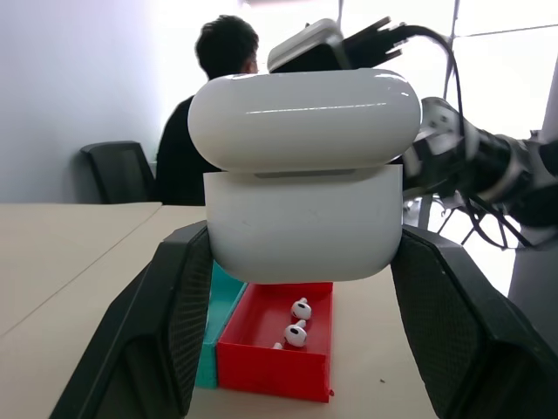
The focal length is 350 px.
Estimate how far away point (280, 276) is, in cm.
9.2
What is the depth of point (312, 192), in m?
0.085
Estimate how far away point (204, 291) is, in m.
0.086
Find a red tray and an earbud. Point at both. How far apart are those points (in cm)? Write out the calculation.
Red tray: pixel (255, 322), depth ≈ 34.5 cm
Earbud: pixel (301, 310), depth ≈ 34.3 cm
Difference in the image plane ≈ 4.8 cm
Depth difference = 34.5 - 34.3 = 0.2 cm
Total distance = √(difference in the image plane² + depth difference²) = √(4.8² + 0.2²) = 4.8 cm
